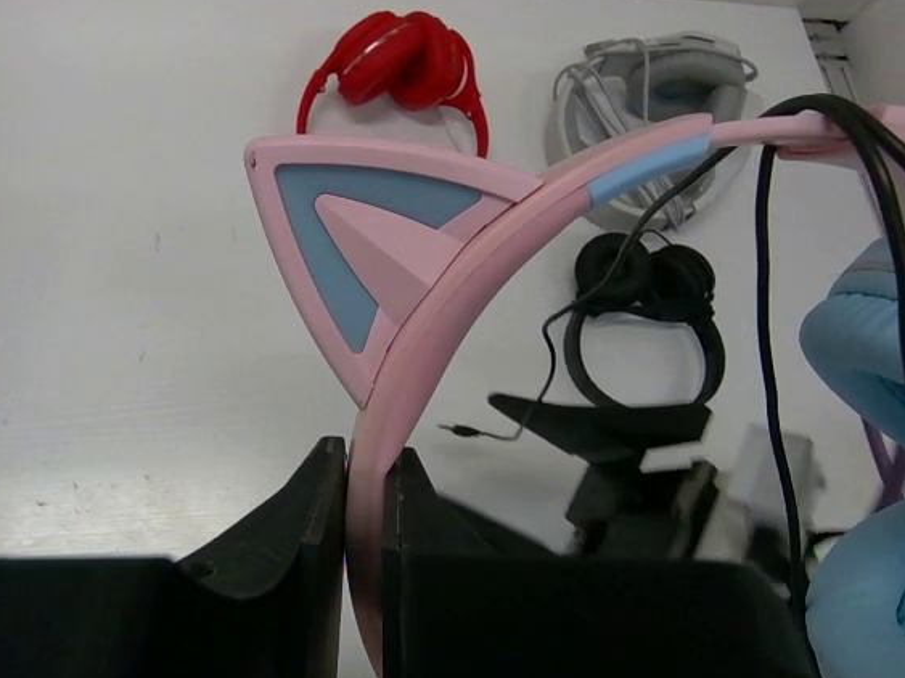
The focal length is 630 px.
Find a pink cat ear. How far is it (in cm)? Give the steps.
Position in the image: (367, 217)
Edges: (258, 139), (435, 281)
Size in the image = sqrt((435 - 258)**2 + (281 - 139)**2) = 227 px
Physical size ~ 3.9 cm
Depth = focal length * physical size / size in the image = 630 * 3.9 / 227 = 10.8 cm
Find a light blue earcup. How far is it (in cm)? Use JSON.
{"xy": [849, 336], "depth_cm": 13.4}
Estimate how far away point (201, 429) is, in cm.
49.9
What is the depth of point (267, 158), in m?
0.109
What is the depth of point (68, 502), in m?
0.465
